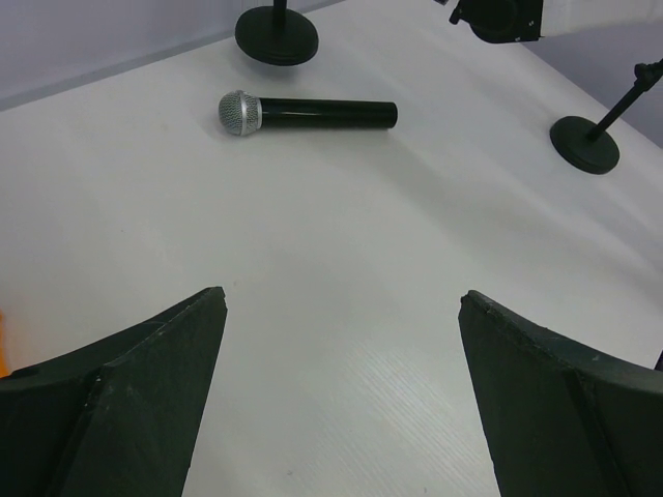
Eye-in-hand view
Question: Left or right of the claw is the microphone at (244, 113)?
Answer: I'd say left.

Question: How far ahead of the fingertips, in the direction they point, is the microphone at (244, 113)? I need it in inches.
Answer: Roughly 13.2 in ahead of the tips.

